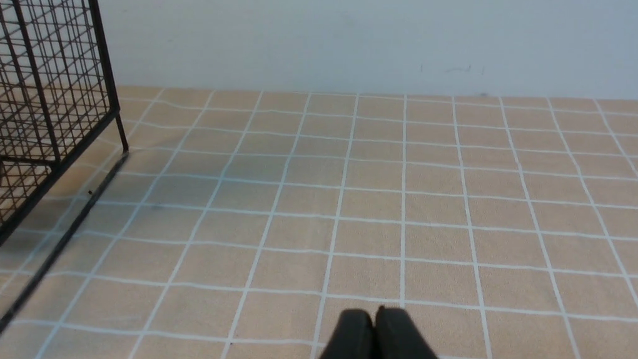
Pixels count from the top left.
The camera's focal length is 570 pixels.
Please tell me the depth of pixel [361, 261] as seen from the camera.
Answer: 362 mm
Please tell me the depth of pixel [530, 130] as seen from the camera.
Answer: 510 mm
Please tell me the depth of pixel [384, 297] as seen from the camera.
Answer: 335 mm
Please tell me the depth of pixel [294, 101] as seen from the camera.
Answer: 556 mm
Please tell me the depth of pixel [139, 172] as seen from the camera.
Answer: 449 mm
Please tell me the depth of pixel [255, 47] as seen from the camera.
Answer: 554 mm
